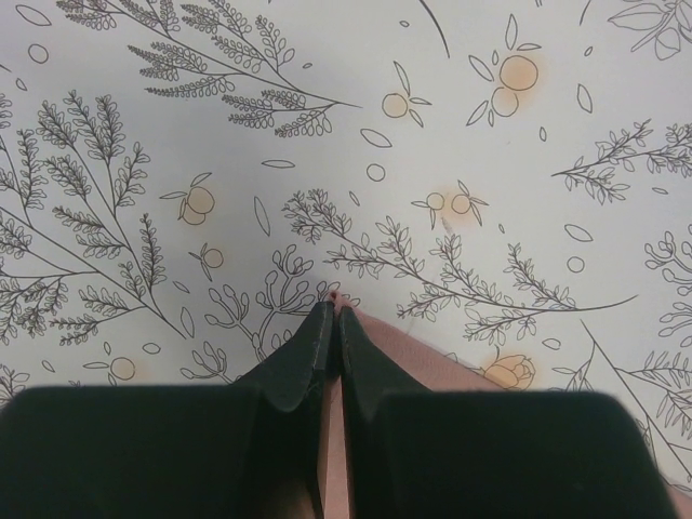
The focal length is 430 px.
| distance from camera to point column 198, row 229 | 14.7 centimetres |
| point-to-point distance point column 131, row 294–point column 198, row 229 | 3.5 centimetres |
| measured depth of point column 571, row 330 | 15.5 centimetres |
